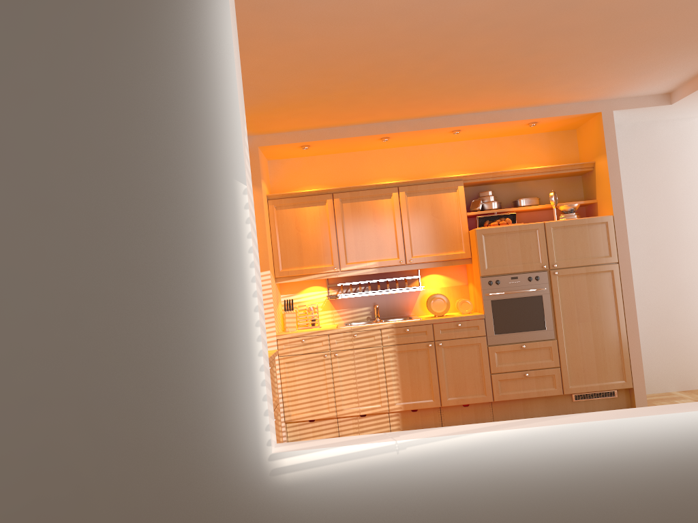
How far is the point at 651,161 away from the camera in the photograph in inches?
230

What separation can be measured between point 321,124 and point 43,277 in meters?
3.69

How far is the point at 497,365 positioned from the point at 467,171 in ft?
6.17

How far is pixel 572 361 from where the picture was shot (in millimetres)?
5185

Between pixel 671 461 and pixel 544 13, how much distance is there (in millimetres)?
2527

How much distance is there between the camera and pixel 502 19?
3.33 m

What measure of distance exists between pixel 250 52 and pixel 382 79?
3.44 feet

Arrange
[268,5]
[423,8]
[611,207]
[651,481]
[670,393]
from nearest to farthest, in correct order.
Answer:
[651,481] → [268,5] → [423,8] → [611,207] → [670,393]

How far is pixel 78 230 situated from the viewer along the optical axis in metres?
1.68

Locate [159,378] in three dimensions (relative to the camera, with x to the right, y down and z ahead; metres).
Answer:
(-0.52, 0.32, 1.67)

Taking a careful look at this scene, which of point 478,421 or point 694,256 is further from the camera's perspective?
point 694,256

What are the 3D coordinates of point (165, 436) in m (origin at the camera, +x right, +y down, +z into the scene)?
(-0.50, 0.48, 1.66)

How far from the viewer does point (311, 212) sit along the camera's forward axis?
5518mm

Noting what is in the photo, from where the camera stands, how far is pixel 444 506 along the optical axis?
5.41 ft

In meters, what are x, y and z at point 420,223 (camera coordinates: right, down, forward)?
(0.65, -0.35, 5.51)

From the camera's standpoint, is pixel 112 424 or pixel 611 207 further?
pixel 611 207

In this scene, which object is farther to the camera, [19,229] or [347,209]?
[347,209]

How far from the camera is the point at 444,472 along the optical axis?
5.42 feet

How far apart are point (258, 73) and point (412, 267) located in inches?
95.4

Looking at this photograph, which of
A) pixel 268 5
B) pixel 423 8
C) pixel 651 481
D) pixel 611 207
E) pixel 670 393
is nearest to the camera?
pixel 651 481

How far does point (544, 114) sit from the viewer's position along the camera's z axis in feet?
17.2

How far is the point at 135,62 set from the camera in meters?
1.70

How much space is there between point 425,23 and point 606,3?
3.20 feet
